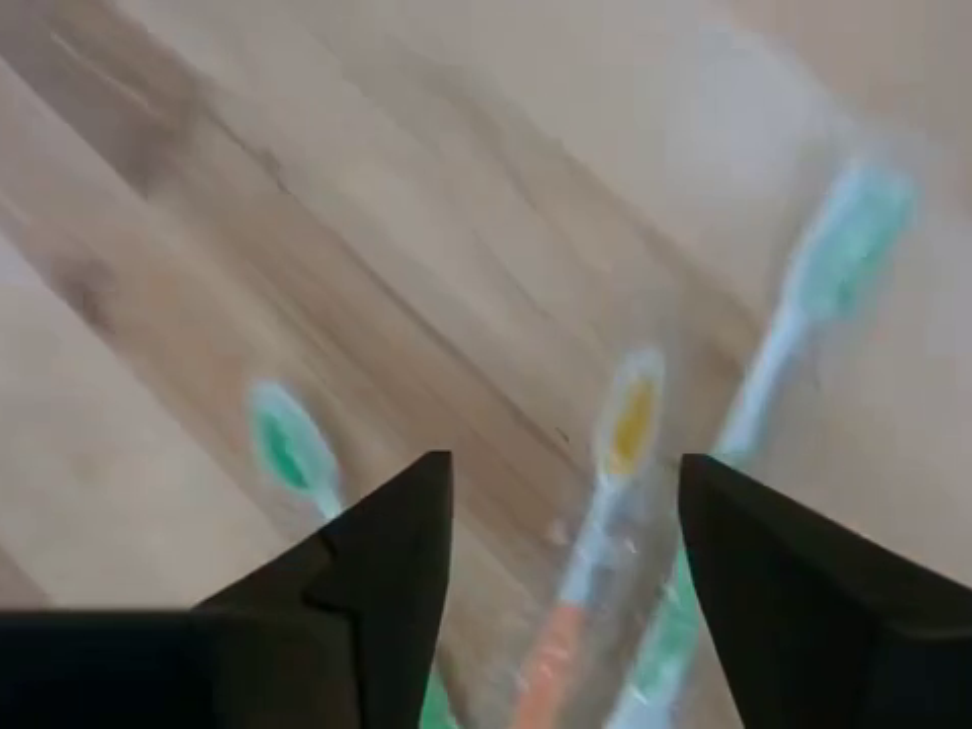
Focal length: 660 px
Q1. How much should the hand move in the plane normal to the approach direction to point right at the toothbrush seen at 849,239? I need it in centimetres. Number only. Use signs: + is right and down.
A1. (6.0, -3.3)

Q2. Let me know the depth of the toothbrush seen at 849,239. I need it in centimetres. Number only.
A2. 13.4

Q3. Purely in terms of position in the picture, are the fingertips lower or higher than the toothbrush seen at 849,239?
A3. lower

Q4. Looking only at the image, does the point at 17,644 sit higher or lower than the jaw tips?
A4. lower

